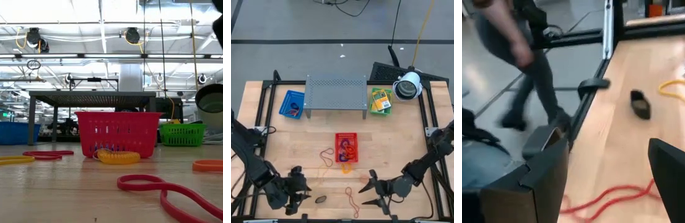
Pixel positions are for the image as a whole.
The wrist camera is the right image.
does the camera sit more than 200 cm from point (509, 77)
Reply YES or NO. YES
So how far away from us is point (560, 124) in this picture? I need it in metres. 0.282 m
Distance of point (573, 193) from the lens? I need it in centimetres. 22.0 cm
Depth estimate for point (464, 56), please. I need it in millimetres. 3993 mm
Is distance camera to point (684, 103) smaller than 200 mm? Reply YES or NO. NO
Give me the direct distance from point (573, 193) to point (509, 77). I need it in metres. 2.684 m
